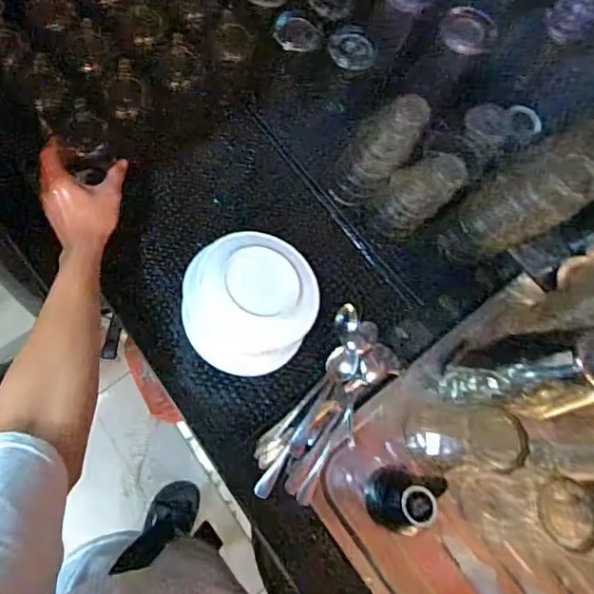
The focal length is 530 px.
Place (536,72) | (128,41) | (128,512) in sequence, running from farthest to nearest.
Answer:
1. (128,512)
2. (536,72)
3. (128,41)

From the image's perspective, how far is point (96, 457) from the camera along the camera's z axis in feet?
4.52

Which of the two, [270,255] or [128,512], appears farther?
[128,512]

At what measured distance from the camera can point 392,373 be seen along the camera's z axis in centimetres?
68.4

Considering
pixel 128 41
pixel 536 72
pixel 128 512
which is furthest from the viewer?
pixel 128 512

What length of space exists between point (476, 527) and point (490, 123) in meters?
0.45

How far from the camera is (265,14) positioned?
644 mm

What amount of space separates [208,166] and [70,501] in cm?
106.7

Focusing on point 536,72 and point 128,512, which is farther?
point 128,512

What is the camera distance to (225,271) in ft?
2.02

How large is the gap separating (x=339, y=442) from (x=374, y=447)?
0.04 meters

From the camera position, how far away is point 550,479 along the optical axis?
610 millimetres

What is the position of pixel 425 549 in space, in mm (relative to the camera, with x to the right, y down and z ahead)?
(120, 257, 654)

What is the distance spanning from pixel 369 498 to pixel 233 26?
58.1 cm

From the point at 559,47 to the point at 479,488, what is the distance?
0.50 meters

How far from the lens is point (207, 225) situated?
0.68 metres

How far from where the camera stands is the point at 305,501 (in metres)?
0.63

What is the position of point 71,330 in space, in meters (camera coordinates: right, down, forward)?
(-0.204, 0.029, 0.451)

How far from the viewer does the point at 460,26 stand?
24.49 inches

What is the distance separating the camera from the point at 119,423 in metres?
1.40

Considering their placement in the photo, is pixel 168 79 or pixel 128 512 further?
pixel 128 512

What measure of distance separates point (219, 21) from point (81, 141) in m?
0.24

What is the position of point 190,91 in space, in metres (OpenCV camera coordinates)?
(-0.140, -0.266, 0.637)
